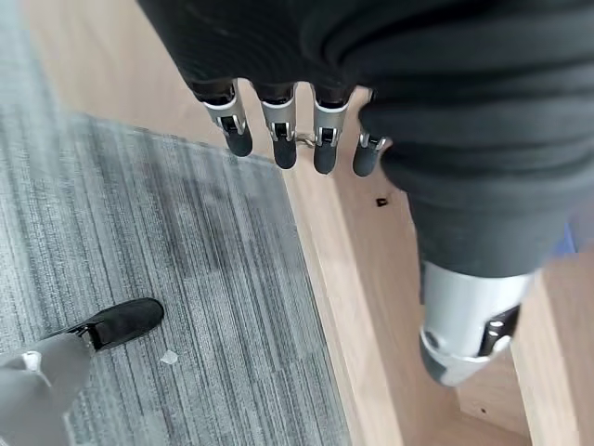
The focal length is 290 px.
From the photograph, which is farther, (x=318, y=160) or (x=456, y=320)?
(x=318, y=160)

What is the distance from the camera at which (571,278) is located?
15.56 inches

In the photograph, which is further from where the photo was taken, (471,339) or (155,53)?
(155,53)

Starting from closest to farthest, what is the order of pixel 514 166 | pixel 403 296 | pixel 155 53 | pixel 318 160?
pixel 514 166, pixel 318 160, pixel 155 53, pixel 403 296

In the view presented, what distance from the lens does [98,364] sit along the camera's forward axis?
47.5 centimetres

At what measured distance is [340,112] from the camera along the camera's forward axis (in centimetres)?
14.0

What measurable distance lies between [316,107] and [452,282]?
0.352 ft

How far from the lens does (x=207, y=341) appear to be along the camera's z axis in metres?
0.566

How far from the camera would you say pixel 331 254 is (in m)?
0.668

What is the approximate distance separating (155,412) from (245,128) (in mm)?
555

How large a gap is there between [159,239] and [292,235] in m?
0.285

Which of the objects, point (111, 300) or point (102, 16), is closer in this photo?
point (102, 16)

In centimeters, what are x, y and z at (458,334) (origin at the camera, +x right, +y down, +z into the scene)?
(3.6, 2.3, 6.9)

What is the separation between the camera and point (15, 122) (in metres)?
0.460

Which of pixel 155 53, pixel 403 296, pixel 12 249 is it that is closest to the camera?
pixel 155 53

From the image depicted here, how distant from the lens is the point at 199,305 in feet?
1.860

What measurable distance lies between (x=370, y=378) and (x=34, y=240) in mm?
693

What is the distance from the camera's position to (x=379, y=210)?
0.744 meters

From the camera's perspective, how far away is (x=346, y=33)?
0.164ft

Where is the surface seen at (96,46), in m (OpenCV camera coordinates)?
(-0.242, -0.222, 0.337)

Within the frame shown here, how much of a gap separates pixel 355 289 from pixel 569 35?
2.195 feet

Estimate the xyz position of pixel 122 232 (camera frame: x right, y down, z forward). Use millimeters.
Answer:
(-324, -10, 517)

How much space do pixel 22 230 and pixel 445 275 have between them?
0.607 meters
